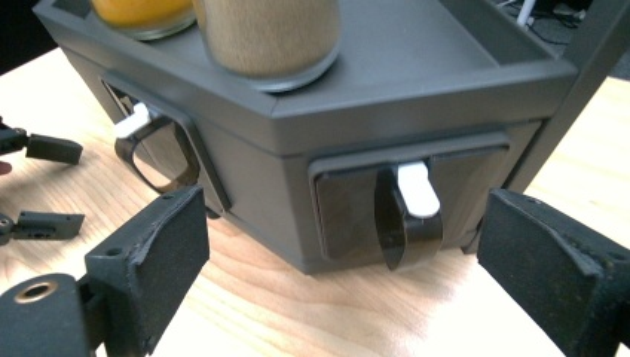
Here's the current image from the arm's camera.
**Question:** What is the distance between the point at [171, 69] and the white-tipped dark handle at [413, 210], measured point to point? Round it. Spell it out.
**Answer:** twelve centimetres

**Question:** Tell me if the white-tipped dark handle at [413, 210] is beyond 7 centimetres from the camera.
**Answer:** yes

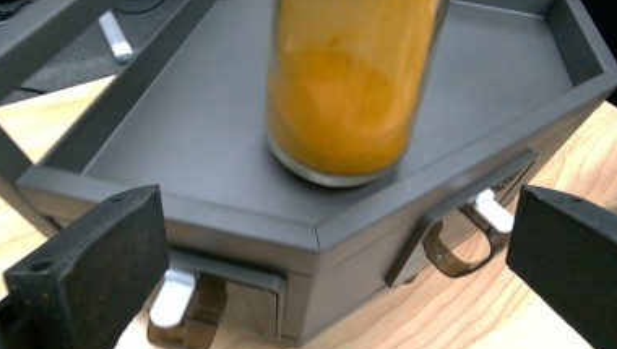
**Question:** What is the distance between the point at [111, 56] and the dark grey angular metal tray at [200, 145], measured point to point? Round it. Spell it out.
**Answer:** two hundred two centimetres

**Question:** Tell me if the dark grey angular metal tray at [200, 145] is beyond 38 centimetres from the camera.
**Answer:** no

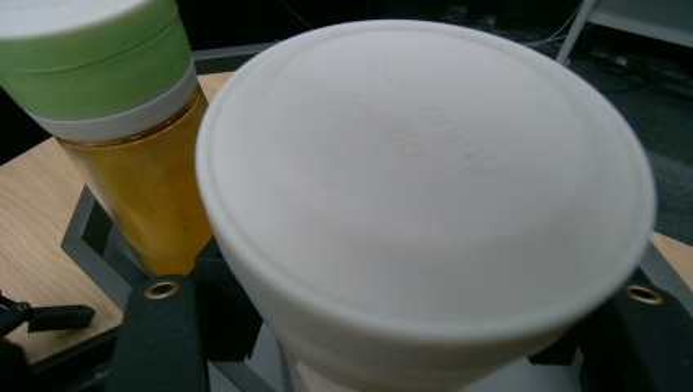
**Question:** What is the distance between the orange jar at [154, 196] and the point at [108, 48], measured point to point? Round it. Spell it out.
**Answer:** six centimetres

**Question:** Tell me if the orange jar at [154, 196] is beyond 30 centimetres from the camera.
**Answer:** no

